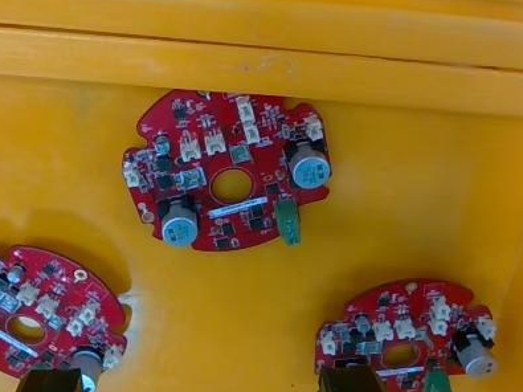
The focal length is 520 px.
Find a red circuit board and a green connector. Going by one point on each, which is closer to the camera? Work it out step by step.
Red circuit board: pixel (70, 288), depth ≈ 24.8 cm
Green connector: pixel (436, 387), depth ≈ 27.8 cm
Comparison: 24.8 < 27.8
Closer: red circuit board
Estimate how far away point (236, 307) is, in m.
0.27
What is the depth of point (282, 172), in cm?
23.8
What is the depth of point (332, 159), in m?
0.24
